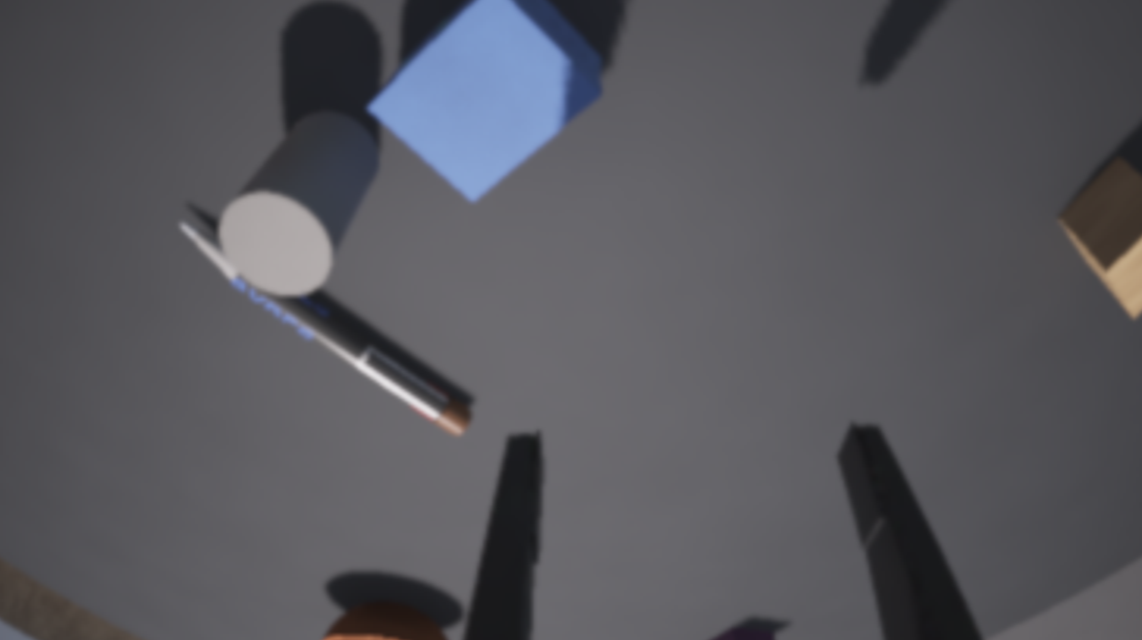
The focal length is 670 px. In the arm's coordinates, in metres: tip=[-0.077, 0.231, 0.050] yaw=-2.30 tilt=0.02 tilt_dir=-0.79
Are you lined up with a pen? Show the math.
Pen: pixel (346, 343)
Spot straight below the gripper: (664, 231)
Offset right in the image ≈ -0.100 m
Offset up in the image ≈ -0.035 m
Image right, in the arm's axes = (cos(yaw), sin(yaw)) = (cos(-2.30), sin(-2.30)) = (-0.666, -0.746)
Image up, in the arm's axes = (-sin(yaw), cos(yaw)) = (0.746, -0.666)
Move = offset right · image right + offset up · image up = -0.100 · (-0.666, -0.746) + (-0.035) · (0.746, -0.666) = (0.040, 0.098) m
Goal = tip + move = (-0.077, 0.231) + (0.040, 0.098) = (-0.037, 0.329) m
Distance to move = √(0.040² + 0.098²) = 0.106 m
Lined up (within 0.02 m)? 0.106 ≥ 0.02, so no
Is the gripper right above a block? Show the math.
Block: pixel (490, 83)
Spot straight below the gripper: (664, 231)
Offset right in the image ≈ -0.041 m
Offset up in the image ≈ 0.055 m
Image right, in the arm's axes = (cos(yaw), sin(yaw)) = (cos(-2.30), sin(-2.30)) = (-0.666, -0.746)
Image up, in the arm's axes = (-sin(yaw), cos(yaw)) = (0.746, -0.666)
Move = offset right · image right + offset up · image up = -0.041 · (-0.666, -0.746) + 0.055 · (0.746, -0.666) = (0.068, -0.006) m
Goal = tip + move = (-0.077, 0.231) + (0.068, -0.006) = (-0.009, 0.225) m
Distance to move = √(0.068² + (-0.006)²) = 0.068 m
Lined up (within 0.02 m)? 0.068 ≥ 0.02, so no
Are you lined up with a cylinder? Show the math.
Cylinder: pixel (299, 205)
Spot straight below the gripper: (664, 231)
Offset right in the image ≈ -0.083 m
Offset up in the image ≈ 0.037 m
Image right, in the arm's axes = (cos(yaw), sin(yaw)) = (cos(-2.30), sin(-2.30)) = (-0.666, -0.746)
Image up, in the arm's axes = (-sin(yaw), cos(yaw)) = (0.746, -0.666)
Move = offset right · image right + offset up · image up = -0.083 · (-0.666, -0.746) + 0.037 · (0.746, -0.666) = (0.083, 0.037) m
Goal = tip + move = (-0.077, 0.231) + (0.083, 0.037) = (0.006, 0.268) m
Distance to move = √(0.083² + 0.037²) = 0.091 m
Lined up (within 0.02 m)? 0.091 ≥ 0.02, so no
